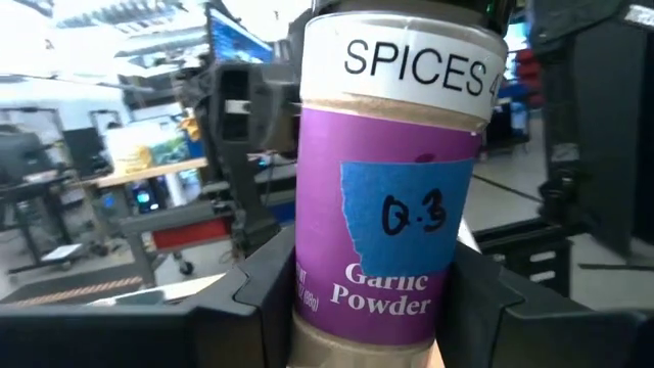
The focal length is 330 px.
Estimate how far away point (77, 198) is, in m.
3.605
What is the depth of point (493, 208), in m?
2.877
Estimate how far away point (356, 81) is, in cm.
6.5
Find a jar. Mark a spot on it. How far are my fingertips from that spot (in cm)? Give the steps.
Where the fingertips would meet: at (360, 244), depth ≈ 11.0 cm
Jar: at (393, 194), depth ≈ 6.8 cm
Ahead = object depth - fingertip depth = 6.8 - 11.0 = -4.2 cm
Right of the fingertips ≈ 0.3 cm
Down from the fingertips ≈ -1.7 cm
Total distance = sqrt(ahead^2 + right^2 + down^2) = sqrt((-4.2)^2 + 0.3^2 + (-1.7)^2) = 4.5 cm
